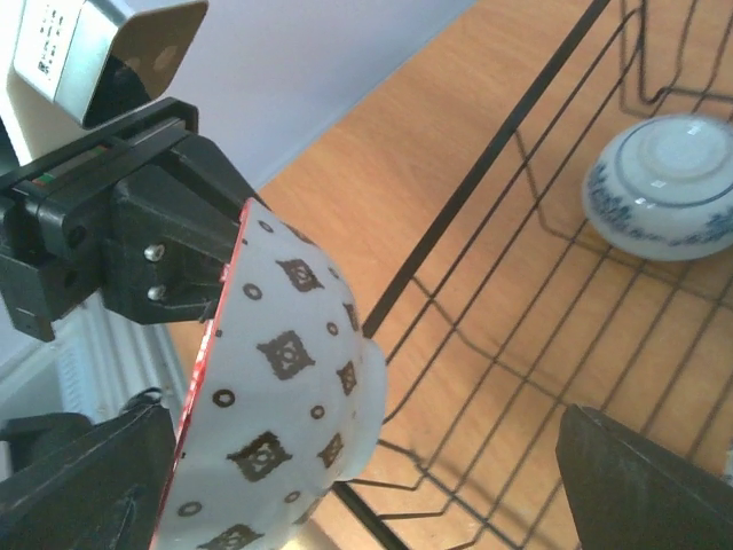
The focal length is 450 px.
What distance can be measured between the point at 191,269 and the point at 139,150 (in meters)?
0.052

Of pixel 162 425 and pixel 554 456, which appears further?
pixel 554 456

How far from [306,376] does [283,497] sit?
29 millimetres

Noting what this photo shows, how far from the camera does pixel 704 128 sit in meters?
0.301

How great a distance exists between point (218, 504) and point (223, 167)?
12.6cm

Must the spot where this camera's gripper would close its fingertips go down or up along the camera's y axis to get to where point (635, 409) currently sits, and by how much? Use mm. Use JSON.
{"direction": "down", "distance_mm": 62}

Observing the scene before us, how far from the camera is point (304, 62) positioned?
1.896ft

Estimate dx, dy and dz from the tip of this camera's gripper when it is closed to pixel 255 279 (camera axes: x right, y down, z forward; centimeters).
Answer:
(-2.6, -3.2, 1.0)

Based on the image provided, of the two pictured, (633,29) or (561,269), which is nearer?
(561,269)

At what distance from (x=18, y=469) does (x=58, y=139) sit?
0.908 ft

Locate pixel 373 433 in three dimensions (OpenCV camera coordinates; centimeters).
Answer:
(0.3, 5.1, 14.1)

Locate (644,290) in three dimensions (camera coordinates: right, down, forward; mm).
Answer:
(214, 14, 340)

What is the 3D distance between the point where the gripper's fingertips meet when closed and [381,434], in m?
0.301

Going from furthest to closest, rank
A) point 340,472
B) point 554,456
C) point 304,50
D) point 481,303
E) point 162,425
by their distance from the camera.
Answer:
point 304,50, point 481,303, point 554,456, point 340,472, point 162,425

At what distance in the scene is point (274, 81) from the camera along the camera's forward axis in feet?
1.889

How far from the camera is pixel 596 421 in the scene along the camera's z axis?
81 mm

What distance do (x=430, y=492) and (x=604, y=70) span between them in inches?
16.91

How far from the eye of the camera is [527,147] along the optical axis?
44.4cm

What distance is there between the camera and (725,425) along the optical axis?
11.28 inches

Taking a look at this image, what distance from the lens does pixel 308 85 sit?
0.601 meters

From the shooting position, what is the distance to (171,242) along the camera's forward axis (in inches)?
6.66

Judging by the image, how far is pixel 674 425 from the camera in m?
0.297

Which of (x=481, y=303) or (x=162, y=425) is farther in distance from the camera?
(x=481, y=303)

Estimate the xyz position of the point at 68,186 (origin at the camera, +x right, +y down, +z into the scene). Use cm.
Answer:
(-9.2, -2.7, 14.0)

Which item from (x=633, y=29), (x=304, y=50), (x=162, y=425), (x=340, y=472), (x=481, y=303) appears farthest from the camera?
(x=304, y=50)

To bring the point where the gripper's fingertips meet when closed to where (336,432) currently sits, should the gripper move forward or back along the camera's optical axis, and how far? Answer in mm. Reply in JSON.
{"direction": "forward", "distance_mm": 18}

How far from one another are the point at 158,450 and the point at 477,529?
0.984 feet
